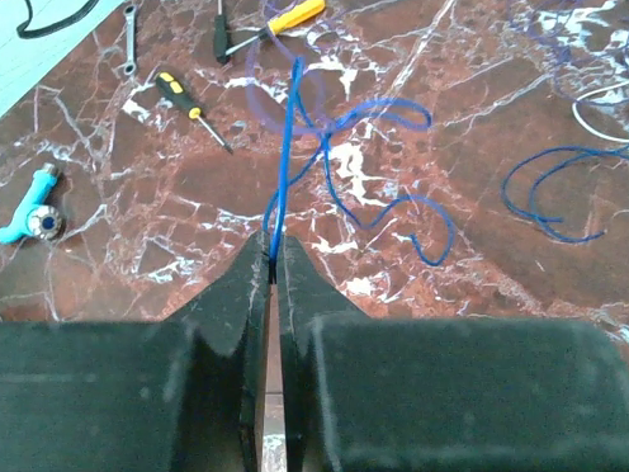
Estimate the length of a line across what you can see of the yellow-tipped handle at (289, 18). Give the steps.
Actual span ≈ 7.0 cm
Edges: (271, 29), (323, 0)
Span in the image = √((323 - 271)² + (29 - 0)²) = 60 px
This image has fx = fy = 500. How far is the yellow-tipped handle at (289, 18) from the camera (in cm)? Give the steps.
Depth = focal length · actual span / span in the image = 500 · 7.0 / 60 = 58.3 cm
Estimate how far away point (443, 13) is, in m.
0.53
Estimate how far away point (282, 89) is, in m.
0.56
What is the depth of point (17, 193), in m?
0.65
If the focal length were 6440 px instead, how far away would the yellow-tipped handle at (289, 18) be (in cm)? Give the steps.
Depth = focal length · actual span / span in the image = 6440 · 7.0 / 60 = 751.3 cm
